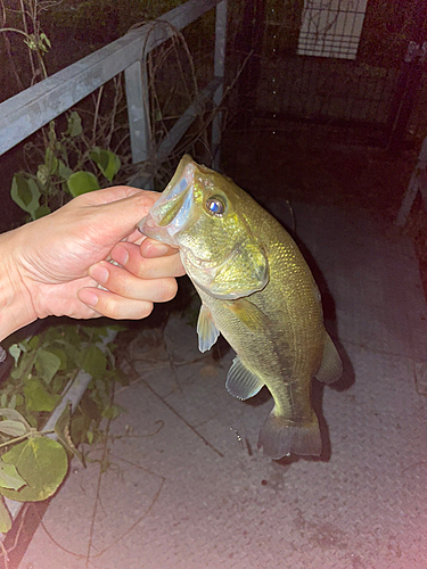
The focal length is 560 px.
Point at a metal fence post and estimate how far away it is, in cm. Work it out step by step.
Pixel: (138, 109)
Opposite edges: (136, 62), (140, 161)
Span in pixels = √((140 − 136)² + (161 − 62)²) = 99 px
True span ≈ 28.0 cm
Depth = focal length × true span / span in pixels = 560 × 28.0 / 99 = 158.4 cm
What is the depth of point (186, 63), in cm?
202.8
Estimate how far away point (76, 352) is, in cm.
161.2
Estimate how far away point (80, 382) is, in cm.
163.5
